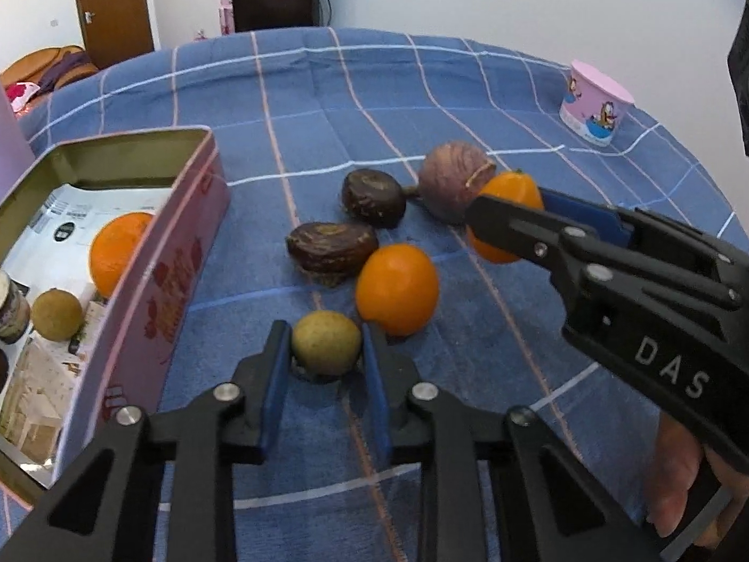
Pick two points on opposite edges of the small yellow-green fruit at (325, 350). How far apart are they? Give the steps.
Actual size ≈ 2.3 cm
Edge pixels: (323, 375), (329, 311)
Size in the image = √((329 - 323)² + (375 - 311)²) = 64 px
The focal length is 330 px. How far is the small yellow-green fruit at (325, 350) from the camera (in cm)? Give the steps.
Depth = focal length · actual size / size in the image = 330 · 2.3 / 64 = 11.9 cm
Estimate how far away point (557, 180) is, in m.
0.225
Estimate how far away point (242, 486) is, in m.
0.093
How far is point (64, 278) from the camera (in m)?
0.151
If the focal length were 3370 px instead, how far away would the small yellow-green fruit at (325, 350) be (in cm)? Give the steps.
Depth = focal length · actual size / size in the image = 3370 · 2.3 / 64 = 121.1 cm
